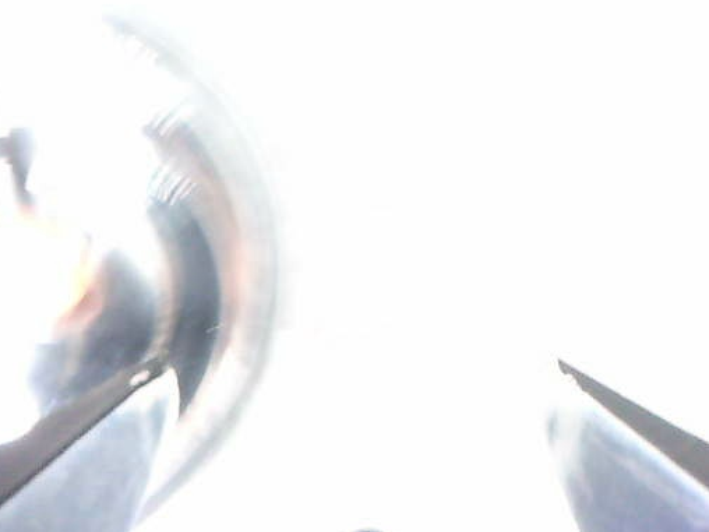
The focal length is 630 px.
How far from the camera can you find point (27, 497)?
81 millimetres

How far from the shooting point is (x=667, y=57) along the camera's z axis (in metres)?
0.45

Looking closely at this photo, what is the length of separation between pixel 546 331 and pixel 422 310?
0.265 ft

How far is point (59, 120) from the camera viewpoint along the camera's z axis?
1.020 feet

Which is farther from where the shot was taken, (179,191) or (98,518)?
(179,191)

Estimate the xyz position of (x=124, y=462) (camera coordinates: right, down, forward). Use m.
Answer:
(-0.038, 0.033, 0.107)

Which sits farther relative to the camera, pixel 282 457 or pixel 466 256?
pixel 466 256

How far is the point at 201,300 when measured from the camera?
35.2 centimetres

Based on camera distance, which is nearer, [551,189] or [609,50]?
[551,189]

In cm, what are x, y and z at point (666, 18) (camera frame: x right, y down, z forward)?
(22.8, -18.1, 45.6)

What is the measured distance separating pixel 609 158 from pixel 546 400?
1.115 feet

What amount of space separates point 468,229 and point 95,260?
0.720ft

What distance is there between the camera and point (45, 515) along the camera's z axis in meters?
0.09

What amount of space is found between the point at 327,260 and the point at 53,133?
160 millimetres

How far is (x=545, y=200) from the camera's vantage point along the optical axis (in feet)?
1.35

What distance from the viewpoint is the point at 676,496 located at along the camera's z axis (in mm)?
87

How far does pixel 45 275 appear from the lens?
13.06 inches

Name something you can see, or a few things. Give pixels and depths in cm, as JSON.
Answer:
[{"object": "bright orange-white glow", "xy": [6, 266], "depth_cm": 32.7}]
